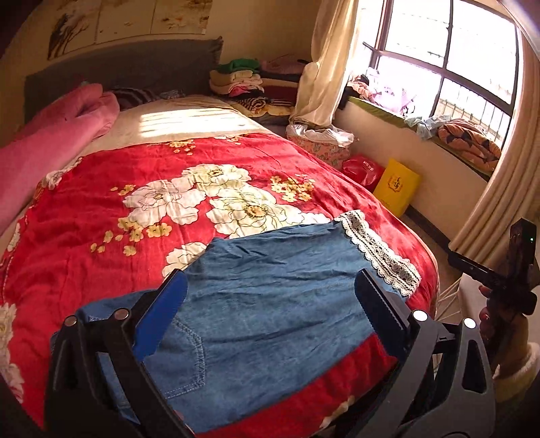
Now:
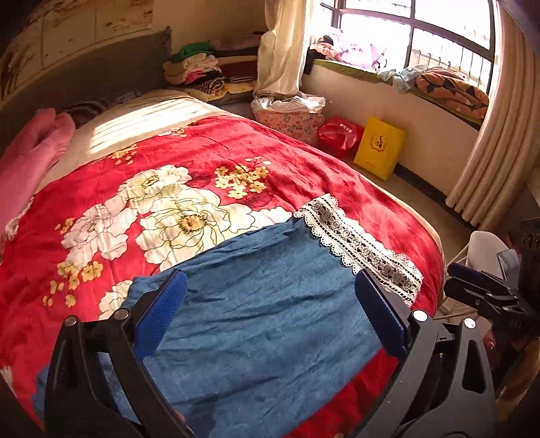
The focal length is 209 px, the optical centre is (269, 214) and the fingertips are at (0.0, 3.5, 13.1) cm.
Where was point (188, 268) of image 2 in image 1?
[260, 238]
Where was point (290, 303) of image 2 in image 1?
[331, 274]
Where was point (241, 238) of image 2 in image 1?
[296, 227]
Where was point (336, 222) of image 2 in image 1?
[363, 229]
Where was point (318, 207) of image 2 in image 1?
[351, 216]
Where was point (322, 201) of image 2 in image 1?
[355, 213]
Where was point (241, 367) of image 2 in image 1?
[296, 312]
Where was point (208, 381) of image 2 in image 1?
[271, 321]
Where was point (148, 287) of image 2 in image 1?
[228, 245]
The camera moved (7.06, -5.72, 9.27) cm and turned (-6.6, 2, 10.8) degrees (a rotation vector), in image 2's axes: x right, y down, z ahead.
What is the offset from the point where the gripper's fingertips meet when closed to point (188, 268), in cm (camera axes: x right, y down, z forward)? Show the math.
Same point in image 1: (260, 238)
Lens distortion: too large to triangulate
Estimated depth ≈ 21.3 cm
Right of the camera ≈ -9.0 cm
Down from the camera ≈ 5.9 cm
Offset = (right, down, depth) − fingertips = (-9.0, 5.9, 21.3) − (0.0, 3.5, 13.1) = (-9.0, 2.4, 8.2) cm
Would closing now pinch that exact spot? no
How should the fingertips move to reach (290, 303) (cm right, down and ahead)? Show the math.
Same point in image 1: (331, 274)
Lens distortion: small
Corrected for the turn = (331, 274) rotated by (6.6, -2, -10.8) degrees = (329, 237)
Shift in y = 237 − 303 = -66 px
Pixels from centre = 237 − 214 = 23 px
Depth = (focal length × move down − pixels from centre × move ahead) / shift = (209 × (-5.72) − 23 × 9.27) / (-66) = (-1195.48 − 213.21) / (-66) = -1408.69 / (-66) = 21.3 cm
Right of the camera ≈ 2.2 cm
Down from the camera ≈ 9.8 cm
Offset = (right, down, depth) − fingertips = (2.2, 9.8, 21.3) − (0.0, 3.5, 13.1) = (2.2, 6.3, 8.2) cm
Would closing now pinch that exact spot? no
